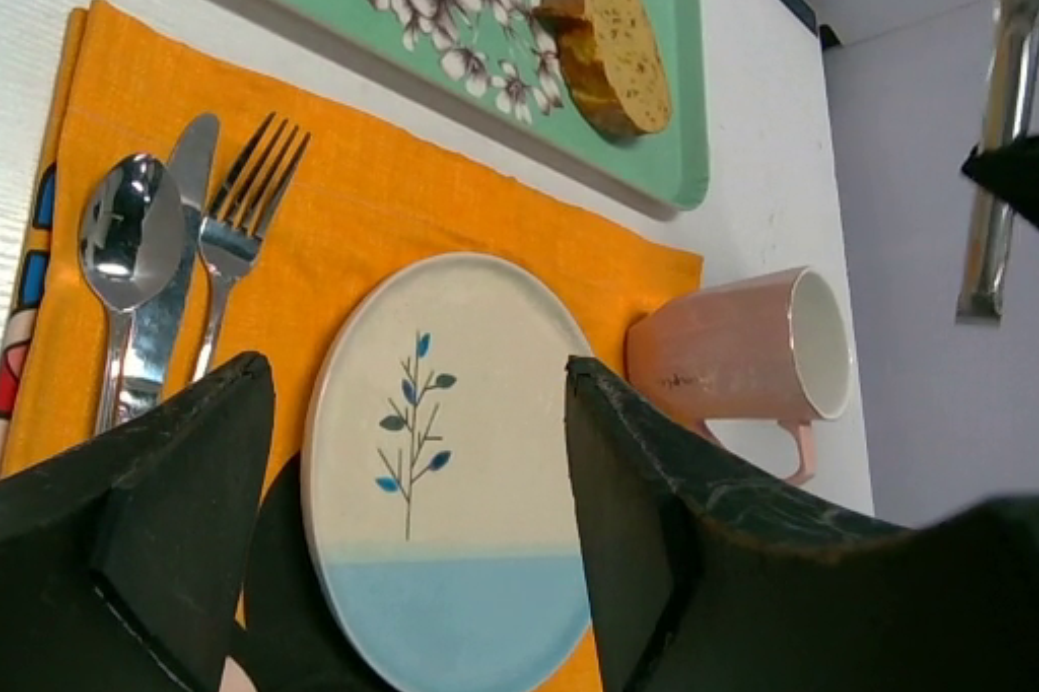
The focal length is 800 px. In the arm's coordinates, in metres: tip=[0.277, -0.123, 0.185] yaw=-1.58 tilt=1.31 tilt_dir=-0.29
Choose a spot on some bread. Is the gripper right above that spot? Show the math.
Bread: at (611, 63)
Where the gripper would land: (76, 441)
Offset right in the image ≈ 0.275 m
Offset up in the image ≈ 0.250 m
Image right, in the arm's axes = (cos(yaw), sin(yaw)) = (cos(-1.58), sin(-1.58)) = (-0.009, -1.000)
Image up, in the arm's axes = (-sin(yaw), cos(yaw)) = (1.000, -0.009)
Move = offset right × image right + offset up × image up = 0.275 × (-0.009, -1.000) + 0.250 × (1.000, -0.009) = (0.248, -0.277) m
New position = tip + move = (0.277, -0.123) + (0.248, -0.277) = (0.525, -0.400) m
Length of the move = √(0.248² + (-0.277)²) = 0.372 m
Lined up (within 0.02 m)? 0.372 ≥ 0.02, so no
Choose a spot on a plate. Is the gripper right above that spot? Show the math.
Plate: at (435, 463)
Where the gripper would land: (76, 441)
Offset right in the image ≈ 0.157 m
Offset up in the image ≈ 0.002 m
Image right, in the arm's axes = (cos(yaw), sin(yaw)) = (cos(-1.58), sin(-1.58)) = (-0.009, -1.000)
Image up, in the arm's axes = (-sin(yaw), cos(yaw)) = (1.000, -0.009)
Move = offset right × image right + offset up × image up = 0.157 × (-0.009, -1.000) + 0.002 × (1.000, -0.009) = (0.001, -0.157) m
New position = tip + move = (0.277, -0.123) + (0.001, -0.157) = (0.278, -0.280) m
Length of the move = √(0.001² + (-0.157)²) = 0.157 m
Lined up (within 0.02 m)? 0.157 ≥ 0.02, so no
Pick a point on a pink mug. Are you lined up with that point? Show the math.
Pink mug: at (751, 348)
Where the gripper would land: (76, 441)
Offset right in the image ≈ 0.306 m
Offset up in the image ≈ 0.067 m
Image right, in the arm's axes = (cos(yaw), sin(yaw)) = (cos(-1.58), sin(-1.58)) = (-0.009, -1.000)
Image up, in the arm's axes = (-sin(yaw), cos(yaw)) = (1.000, -0.009)
Move = offset right × image right + offset up × image up = 0.306 × (-0.009, -1.000) + 0.067 × (1.000, -0.009) = (0.064, -0.307) m
New position = tip + move = (0.277, -0.123) + (0.064, -0.307) = (0.341, -0.430) m
Length of the move = √(0.064² + (-0.307)²) = 0.314 m
Lined up (within 0.02 m)? 0.314 ≥ 0.02, so no
